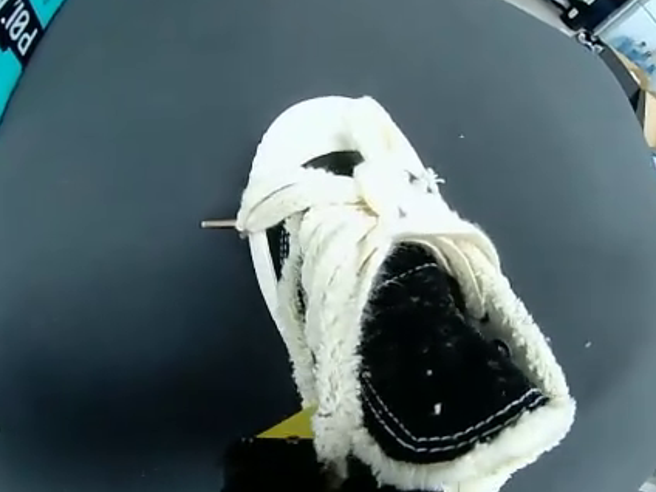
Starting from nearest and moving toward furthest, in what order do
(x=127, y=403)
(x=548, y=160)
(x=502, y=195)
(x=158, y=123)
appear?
1. (x=127, y=403)
2. (x=158, y=123)
3. (x=502, y=195)
4. (x=548, y=160)

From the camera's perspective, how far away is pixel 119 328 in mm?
151

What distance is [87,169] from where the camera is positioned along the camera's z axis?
0.169 metres

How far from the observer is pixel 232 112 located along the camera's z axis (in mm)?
193

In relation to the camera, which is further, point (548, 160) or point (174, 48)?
point (548, 160)

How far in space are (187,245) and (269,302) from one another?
0.184 feet

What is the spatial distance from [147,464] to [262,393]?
0.085 meters

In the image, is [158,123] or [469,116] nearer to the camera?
[158,123]

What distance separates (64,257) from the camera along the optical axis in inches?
6.03

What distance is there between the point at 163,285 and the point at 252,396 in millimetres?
77

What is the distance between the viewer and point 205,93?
7.64 inches

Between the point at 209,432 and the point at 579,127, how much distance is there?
0.432m

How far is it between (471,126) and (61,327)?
1.027ft

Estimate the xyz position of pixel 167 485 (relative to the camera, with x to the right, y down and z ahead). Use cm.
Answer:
(-9.4, 13.2, 13.2)

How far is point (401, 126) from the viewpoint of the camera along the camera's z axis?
21.1 cm

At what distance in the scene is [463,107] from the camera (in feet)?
0.749

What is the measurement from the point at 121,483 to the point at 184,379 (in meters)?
0.086

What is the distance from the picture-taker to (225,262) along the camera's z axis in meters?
0.170

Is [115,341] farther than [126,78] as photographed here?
No

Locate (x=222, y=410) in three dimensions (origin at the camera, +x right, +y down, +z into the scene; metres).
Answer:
(-0.057, 0.085, 0.150)

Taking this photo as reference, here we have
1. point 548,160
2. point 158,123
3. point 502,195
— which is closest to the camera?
point 158,123

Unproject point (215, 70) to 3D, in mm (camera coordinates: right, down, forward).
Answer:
(-79, -128, 200)

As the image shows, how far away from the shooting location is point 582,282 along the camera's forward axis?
0.702 ft
